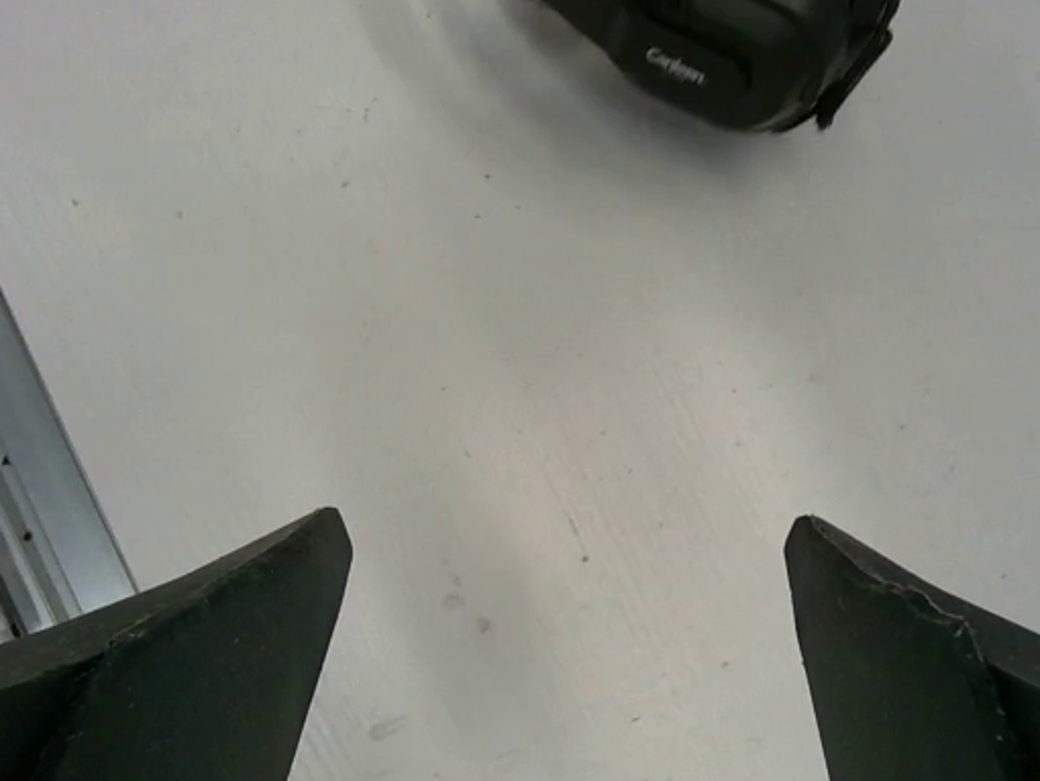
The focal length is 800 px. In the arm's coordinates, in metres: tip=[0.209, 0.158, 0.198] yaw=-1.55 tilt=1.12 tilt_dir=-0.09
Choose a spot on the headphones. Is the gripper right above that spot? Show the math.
Headphones: pixel (755, 37)
Where the gripper would land: (484, 582)
Offset right in the picture ≈ 0.077 m
Offset up in the picture ≈ 0.180 m
Picture right, in the arm's axes = (cos(yaw), sin(yaw)) = (cos(-1.55), sin(-1.55)) = (0.021, -1.000)
Picture up, in the arm's axes = (-sin(yaw), cos(yaw)) = (1.000, 0.021)
Move = offset right × picture right + offset up × picture up = 0.077 × (0.021, -1.000) + 0.180 × (1.000, 0.021) = (0.182, -0.073) m
Target = tip + move = (0.209, 0.158) + (0.182, -0.073) = (0.391, 0.085) m
Length of the move = √(0.182² + (-0.073)²) = 0.196 m
Lined up (within 0.02 m)? 0.196 ≥ 0.02, so no
